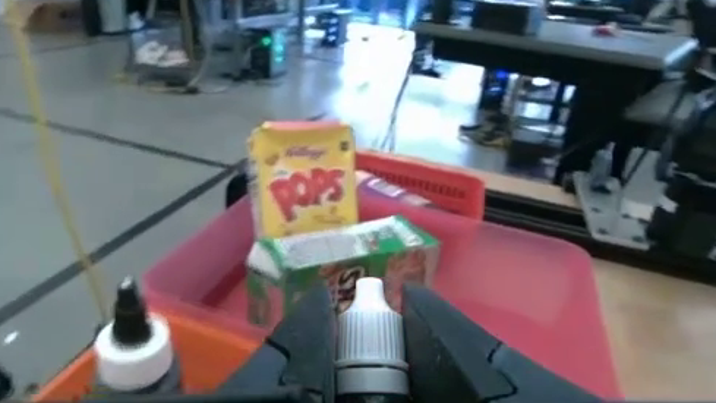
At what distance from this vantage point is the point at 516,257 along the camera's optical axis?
380mm

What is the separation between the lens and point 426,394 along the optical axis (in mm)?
82

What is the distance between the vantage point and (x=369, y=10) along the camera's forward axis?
5270mm

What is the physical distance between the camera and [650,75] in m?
0.787

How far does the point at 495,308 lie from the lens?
0.389m

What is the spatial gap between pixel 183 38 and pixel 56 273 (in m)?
3.185

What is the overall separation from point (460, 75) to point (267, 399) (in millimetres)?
5528

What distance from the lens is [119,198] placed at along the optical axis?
219.0cm

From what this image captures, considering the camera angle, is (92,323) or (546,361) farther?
(92,323)

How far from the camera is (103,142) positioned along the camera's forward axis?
2764 millimetres

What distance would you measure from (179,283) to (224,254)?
0.056 m

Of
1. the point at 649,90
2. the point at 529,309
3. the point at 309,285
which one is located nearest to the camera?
the point at 309,285

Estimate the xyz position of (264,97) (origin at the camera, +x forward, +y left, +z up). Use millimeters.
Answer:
(3968, 794, 871)

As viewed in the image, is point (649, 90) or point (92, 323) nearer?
point (649, 90)

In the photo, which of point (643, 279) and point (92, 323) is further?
point (92, 323)

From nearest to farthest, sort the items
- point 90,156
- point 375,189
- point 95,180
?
point 375,189
point 95,180
point 90,156

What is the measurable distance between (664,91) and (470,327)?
88.2 cm

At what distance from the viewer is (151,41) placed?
167.73 inches

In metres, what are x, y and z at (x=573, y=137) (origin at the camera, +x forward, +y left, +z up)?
(0.878, -0.383, 0.115)

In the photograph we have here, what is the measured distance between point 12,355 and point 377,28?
480.9 centimetres

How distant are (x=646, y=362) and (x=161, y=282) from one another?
13.38 inches

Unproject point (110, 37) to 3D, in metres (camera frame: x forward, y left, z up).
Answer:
(5.343, 2.876, 1.906)

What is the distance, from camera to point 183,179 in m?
2.446
